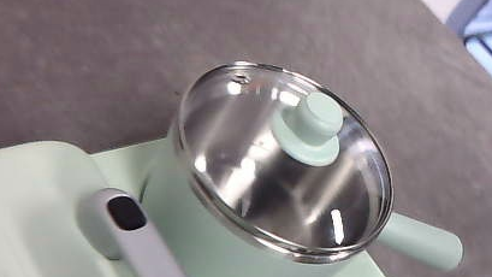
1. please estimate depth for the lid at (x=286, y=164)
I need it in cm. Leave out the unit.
33.3
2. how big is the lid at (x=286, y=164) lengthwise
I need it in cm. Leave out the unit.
15.2
